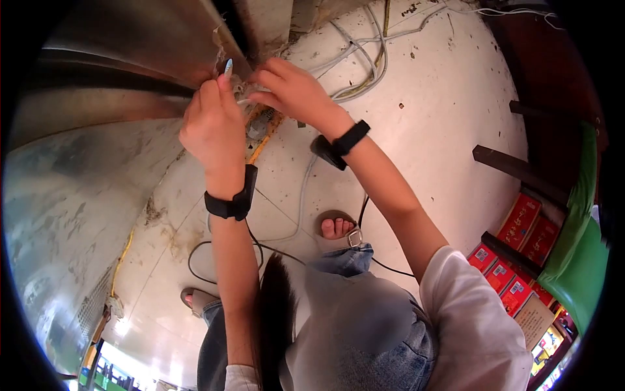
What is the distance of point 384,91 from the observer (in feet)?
1.24

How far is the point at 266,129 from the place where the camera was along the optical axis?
34.5cm

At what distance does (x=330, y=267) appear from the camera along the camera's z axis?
376 mm

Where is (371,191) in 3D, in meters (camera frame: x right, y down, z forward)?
(0.097, -0.011, 0.297)

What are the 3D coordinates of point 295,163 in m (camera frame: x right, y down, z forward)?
(-0.027, -0.071, 0.411)

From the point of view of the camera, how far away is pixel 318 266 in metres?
0.37

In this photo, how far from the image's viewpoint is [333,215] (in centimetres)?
44.5

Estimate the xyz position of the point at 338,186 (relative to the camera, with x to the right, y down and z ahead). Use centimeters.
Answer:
(6.7, -2.6, 44.3)

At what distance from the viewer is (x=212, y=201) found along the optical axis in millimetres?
226

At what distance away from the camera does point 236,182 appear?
0.23 metres

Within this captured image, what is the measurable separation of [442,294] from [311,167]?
1.097ft

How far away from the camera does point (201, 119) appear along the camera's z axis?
15.6 centimetres

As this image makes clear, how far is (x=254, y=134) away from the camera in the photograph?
32.2 cm
